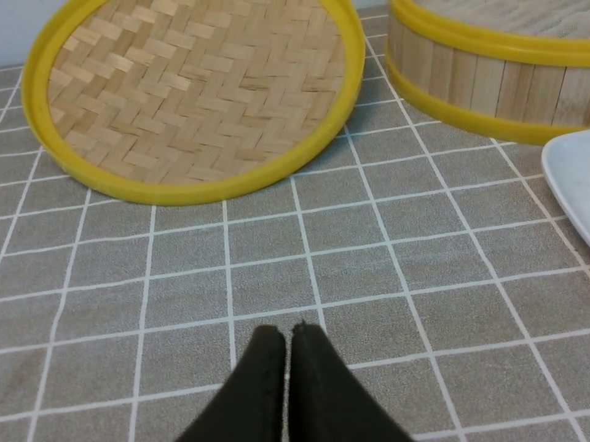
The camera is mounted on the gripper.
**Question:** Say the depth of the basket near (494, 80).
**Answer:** Approximately 376 millimeters

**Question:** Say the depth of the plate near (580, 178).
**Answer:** Approximately 342 millimeters

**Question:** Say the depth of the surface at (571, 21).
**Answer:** Approximately 367 millimeters

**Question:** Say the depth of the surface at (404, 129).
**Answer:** Approximately 417 millimeters

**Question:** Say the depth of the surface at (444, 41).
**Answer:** Approximately 383 millimeters

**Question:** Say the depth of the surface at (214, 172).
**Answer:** Approximately 375 millimeters

